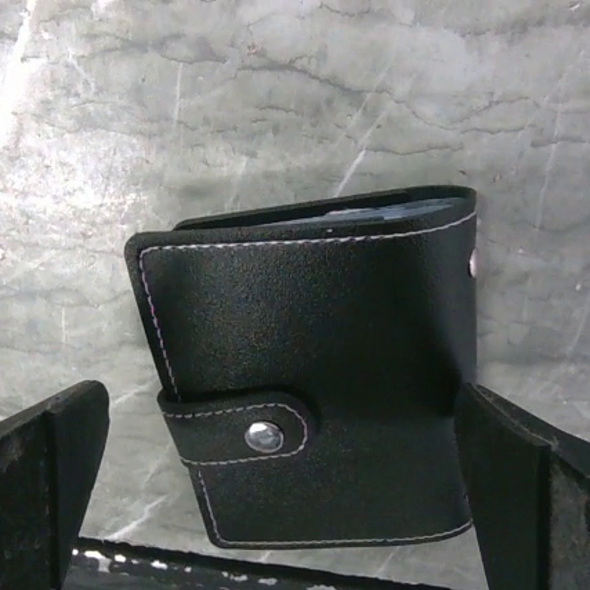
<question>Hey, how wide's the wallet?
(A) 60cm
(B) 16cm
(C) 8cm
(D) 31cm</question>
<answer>C</answer>
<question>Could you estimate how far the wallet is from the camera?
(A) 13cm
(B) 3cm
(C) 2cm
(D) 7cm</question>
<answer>A</answer>
